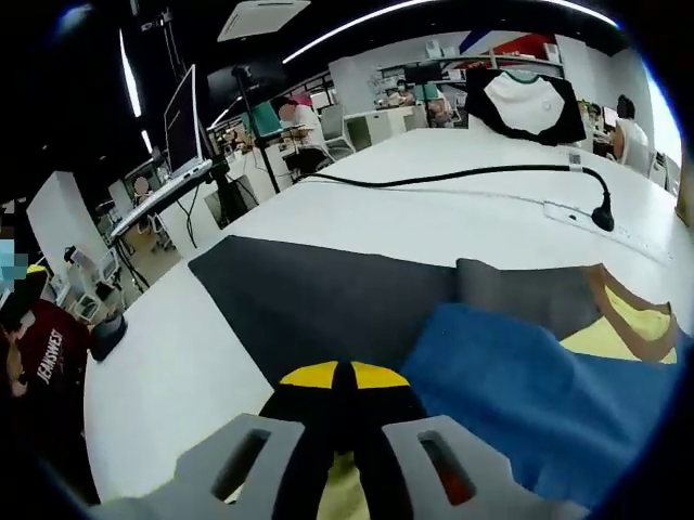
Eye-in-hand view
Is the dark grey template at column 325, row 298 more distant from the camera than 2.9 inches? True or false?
true
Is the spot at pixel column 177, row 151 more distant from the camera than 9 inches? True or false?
true
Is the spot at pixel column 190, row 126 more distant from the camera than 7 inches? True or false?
true
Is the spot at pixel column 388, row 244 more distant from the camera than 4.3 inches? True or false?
true
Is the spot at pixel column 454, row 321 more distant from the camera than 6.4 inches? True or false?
false
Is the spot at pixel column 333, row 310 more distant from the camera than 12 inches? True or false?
false
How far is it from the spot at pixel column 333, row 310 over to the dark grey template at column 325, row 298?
around 0.6 inches
